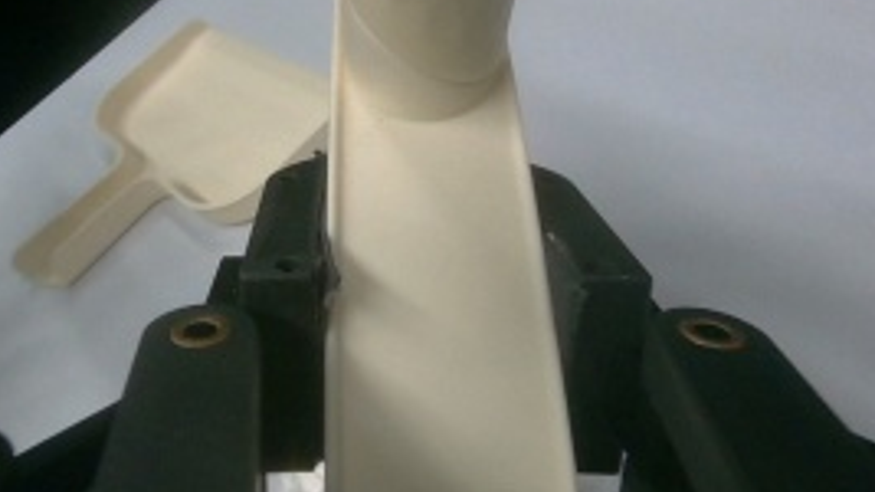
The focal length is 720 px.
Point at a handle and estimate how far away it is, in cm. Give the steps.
Position in the image: (60, 250)
Edges: (32, 277), (145, 172)
Apparent size = √((145 − 32)² + (277 − 172)²) = 154 px
Actual size ≈ 8.1 cm
Depth = focal length × actual size / apparent size = 720 × 8.1 / 154 = 37.9 cm
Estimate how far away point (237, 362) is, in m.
0.07
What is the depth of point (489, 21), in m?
0.09
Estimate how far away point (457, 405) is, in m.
0.08
